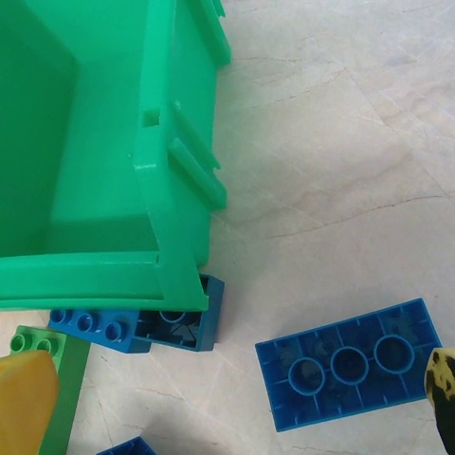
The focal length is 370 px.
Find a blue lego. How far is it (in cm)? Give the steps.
Position in the image: (362, 364)
Edge pixels: (266, 387), (440, 343)
Size in the image = sqrt((440 - 266)^2 + (387 - 343)^2) = 179 px
True size ≈ 6.4 cm
Distance = focal length * true size / size in the image = 370 * 6.4 / 179 = 13.2 cm
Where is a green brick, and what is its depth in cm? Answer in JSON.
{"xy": [69, 351], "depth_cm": 17.8}
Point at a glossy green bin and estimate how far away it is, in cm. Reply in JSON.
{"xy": [80, 190], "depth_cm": 22.0}
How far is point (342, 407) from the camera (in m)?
0.132
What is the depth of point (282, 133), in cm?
19.5
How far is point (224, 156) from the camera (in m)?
0.201
